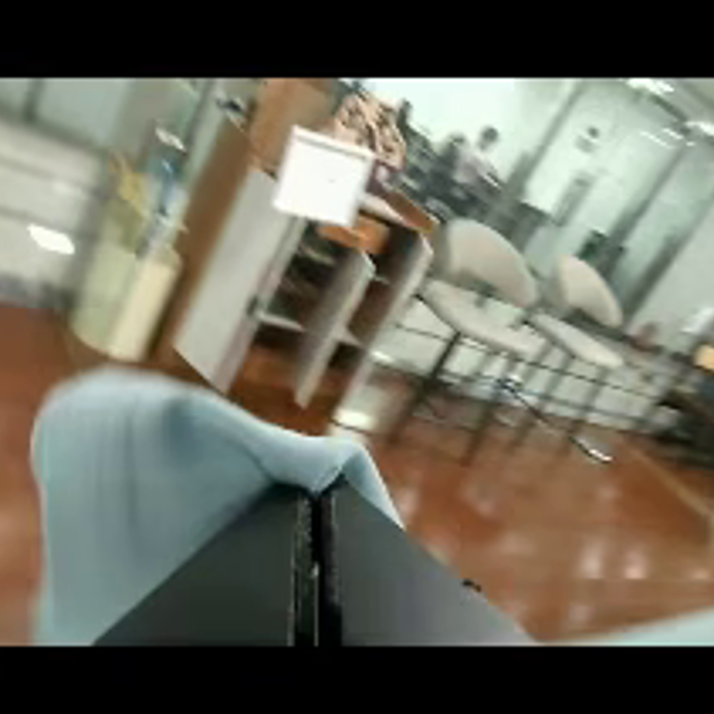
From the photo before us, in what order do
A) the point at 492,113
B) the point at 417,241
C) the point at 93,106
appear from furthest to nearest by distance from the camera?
the point at 492,113, the point at 417,241, the point at 93,106

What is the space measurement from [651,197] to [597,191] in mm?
328

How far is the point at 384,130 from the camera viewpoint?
2680 mm

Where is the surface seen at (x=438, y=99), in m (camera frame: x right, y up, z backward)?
(0.310, 0.985, -3.145)

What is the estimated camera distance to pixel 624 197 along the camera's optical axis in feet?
12.471

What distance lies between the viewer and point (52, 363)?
229.1cm

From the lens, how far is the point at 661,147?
12.259ft

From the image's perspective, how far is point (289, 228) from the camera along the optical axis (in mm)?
2486

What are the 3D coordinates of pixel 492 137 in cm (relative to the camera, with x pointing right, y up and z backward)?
(54.8, 89.4, -334.4)

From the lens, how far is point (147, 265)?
252.3 cm

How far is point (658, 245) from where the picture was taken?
13.194ft

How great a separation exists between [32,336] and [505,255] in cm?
189.5

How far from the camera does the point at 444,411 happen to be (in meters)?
3.540

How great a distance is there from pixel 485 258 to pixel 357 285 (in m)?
0.761

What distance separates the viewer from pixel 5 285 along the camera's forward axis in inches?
101.07

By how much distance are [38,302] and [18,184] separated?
1.294 ft

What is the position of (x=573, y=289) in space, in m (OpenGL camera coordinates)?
(0.972, 0.304, -3.700)

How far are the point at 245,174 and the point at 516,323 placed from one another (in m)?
1.555

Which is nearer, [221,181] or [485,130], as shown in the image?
[221,181]

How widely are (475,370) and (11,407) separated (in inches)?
85.85

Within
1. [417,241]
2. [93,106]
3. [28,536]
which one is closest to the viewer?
[28,536]

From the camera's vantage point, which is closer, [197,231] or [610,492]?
[197,231]

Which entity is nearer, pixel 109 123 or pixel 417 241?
pixel 109 123
